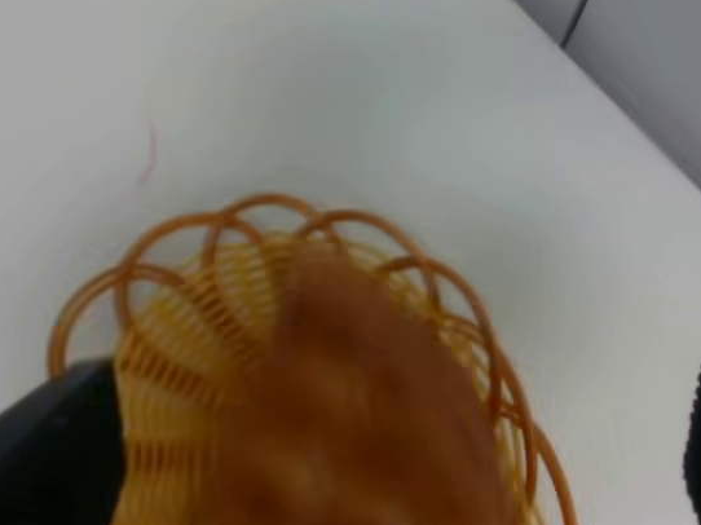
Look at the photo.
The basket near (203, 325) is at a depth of 25.8 cm.
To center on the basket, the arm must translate left.
